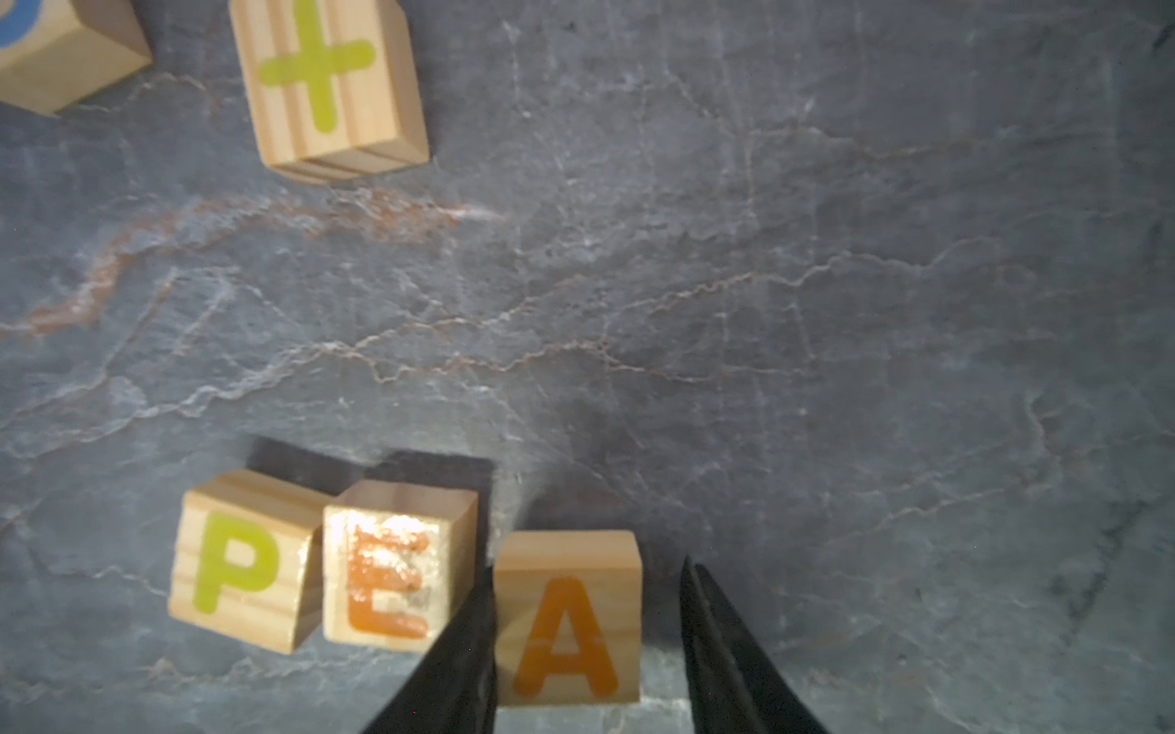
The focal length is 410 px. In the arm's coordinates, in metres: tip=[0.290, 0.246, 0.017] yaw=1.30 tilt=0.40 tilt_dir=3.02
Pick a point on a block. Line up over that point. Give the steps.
Block: pixel (565, 577)
Going straight down, the gripper lands at: (591, 593)
Gap right in the picture ≈ -0.005 m
Gap up in the picture ≈ 0.013 m
Picture right, in the arm's axes = (cos(yaw), sin(yaw)) = (cos(1.30), sin(1.30)) = (0.267, 0.964)
Picture up, in the arm's axes = (-sin(yaw), cos(yaw)) = (-0.964, 0.267)
Move = gap right × picture right + gap up × picture up = -0.005 × (0.267, 0.964) + 0.013 × (-0.964, 0.267) = (-0.014, -0.001) m
New position = tip + move = (0.290, 0.246) + (-0.014, -0.001) = (0.276, 0.245) m
Length of the move = √((-0.014)² + (-0.001)²) = 0.014 m
Lined up before moving (within 0.02 m)? 0.014 < 0.02, so yes
